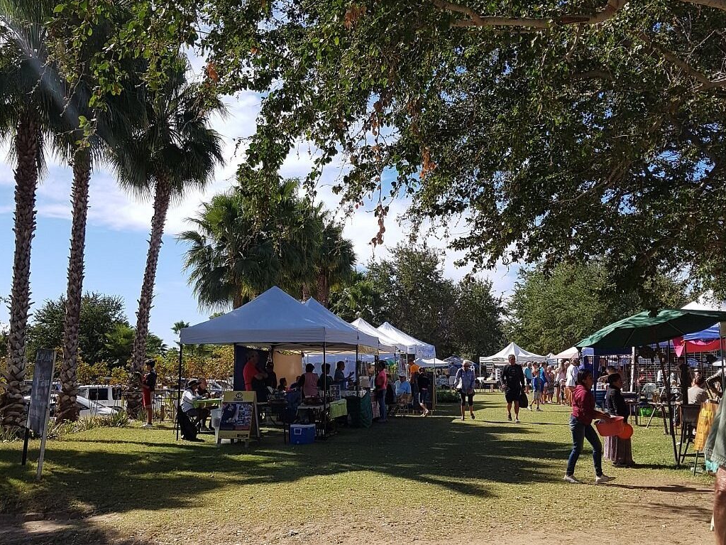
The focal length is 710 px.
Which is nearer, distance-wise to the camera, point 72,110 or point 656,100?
point 656,100

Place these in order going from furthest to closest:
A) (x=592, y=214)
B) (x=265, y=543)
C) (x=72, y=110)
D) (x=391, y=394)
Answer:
(x=391, y=394), (x=72, y=110), (x=592, y=214), (x=265, y=543)

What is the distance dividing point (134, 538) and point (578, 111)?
317 inches

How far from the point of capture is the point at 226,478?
10.1 metres

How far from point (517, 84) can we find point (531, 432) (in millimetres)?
8759

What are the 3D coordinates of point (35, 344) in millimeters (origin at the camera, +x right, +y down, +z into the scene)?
(-22301, 4934, 48001)

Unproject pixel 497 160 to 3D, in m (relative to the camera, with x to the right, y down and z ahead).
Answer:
(2.11, -1.74, 11.05)

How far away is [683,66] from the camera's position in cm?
804

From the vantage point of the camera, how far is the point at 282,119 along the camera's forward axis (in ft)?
26.7

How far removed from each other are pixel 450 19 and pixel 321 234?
25.8 m

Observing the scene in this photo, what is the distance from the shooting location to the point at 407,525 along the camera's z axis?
700cm

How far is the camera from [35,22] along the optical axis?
14050mm

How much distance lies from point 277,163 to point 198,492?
4.30 meters

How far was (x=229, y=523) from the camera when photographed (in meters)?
7.26

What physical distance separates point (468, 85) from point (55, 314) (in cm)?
4494

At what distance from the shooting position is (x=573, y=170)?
1098 centimetres

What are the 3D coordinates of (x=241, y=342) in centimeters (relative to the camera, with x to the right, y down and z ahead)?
(-257, 149, 1495)

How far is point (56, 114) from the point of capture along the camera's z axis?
14738mm

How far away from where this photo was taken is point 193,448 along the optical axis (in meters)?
13.5

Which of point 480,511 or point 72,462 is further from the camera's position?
point 72,462

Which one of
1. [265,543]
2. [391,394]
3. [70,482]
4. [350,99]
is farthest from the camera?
[391,394]

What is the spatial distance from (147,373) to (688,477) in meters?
14.1

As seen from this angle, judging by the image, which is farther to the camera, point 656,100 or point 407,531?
point 656,100
